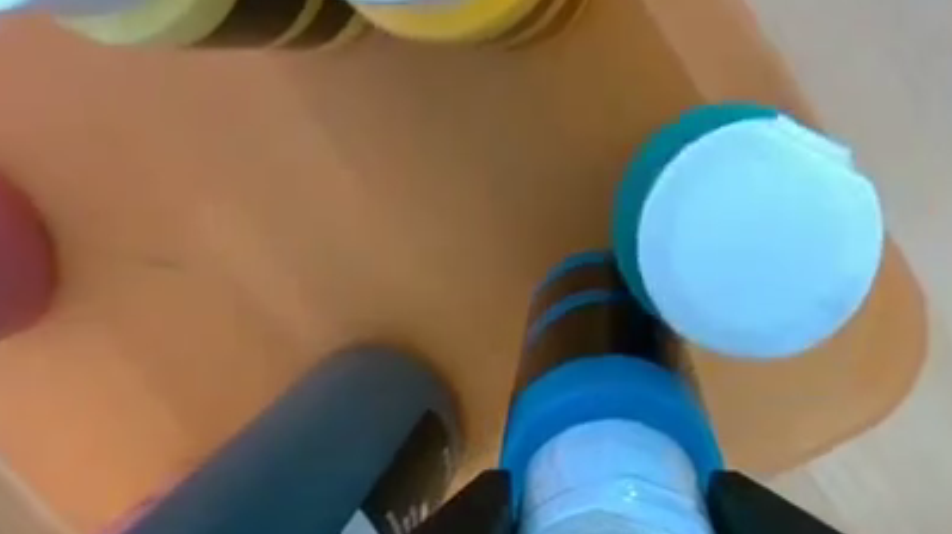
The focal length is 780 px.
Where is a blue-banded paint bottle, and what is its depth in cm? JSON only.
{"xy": [609, 454], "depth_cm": 9.7}
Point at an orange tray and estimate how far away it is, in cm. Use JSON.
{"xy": [328, 199], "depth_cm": 19.7}
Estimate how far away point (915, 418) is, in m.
0.20
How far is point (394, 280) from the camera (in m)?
0.20
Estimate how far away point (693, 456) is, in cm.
10.5
